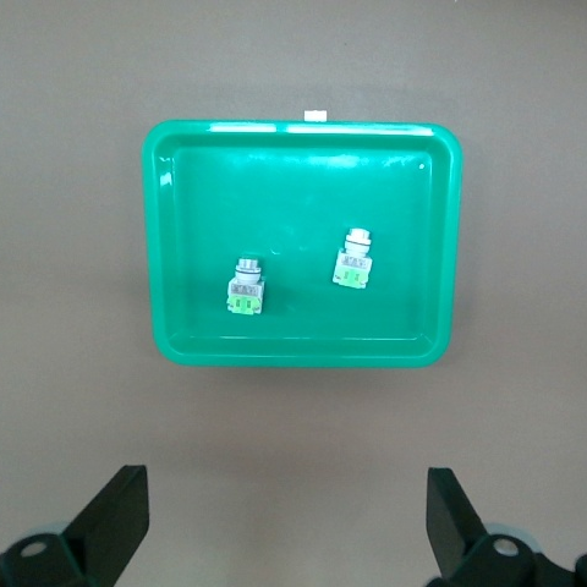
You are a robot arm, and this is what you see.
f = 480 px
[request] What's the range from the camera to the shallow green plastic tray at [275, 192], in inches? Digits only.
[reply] 20.6
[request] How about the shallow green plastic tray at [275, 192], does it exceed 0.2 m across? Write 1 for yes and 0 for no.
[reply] 1
